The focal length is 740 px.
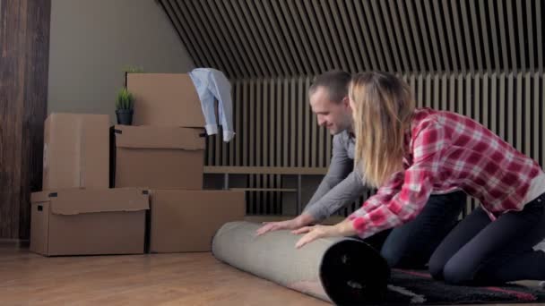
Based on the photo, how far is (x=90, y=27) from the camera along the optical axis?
5.25 meters

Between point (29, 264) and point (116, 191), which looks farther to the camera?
point (116, 191)

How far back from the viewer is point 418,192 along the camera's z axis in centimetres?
213

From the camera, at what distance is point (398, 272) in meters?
3.06

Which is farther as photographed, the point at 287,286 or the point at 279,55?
the point at 279,55

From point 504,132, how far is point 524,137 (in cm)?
17

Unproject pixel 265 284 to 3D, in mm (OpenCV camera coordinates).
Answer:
(-25, 493, 2770)

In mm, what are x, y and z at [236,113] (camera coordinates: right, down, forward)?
(-321, -352, 6508)

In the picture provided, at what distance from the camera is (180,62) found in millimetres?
6352

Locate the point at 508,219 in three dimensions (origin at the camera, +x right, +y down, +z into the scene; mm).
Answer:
(833, 236, 2600)

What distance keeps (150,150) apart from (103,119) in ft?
1.14

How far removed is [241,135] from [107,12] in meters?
1.72

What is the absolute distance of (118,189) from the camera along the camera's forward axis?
13.2 ft

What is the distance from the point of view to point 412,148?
2.21 metres

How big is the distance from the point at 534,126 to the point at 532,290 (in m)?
3.45

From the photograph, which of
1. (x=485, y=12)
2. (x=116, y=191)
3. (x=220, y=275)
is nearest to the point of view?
(x=220, y=275)

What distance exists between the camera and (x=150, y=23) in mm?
5980

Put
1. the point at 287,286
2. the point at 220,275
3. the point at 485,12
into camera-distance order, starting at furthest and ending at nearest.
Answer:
1. the point at 485,12
2. the point at 220,275
3. the point at 287,286

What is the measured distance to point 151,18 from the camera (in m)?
6.00

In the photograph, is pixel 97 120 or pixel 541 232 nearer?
pixel 541 232

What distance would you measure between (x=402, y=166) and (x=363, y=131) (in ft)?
0.76

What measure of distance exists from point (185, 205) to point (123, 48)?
5.95ft

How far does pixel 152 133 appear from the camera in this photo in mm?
4355
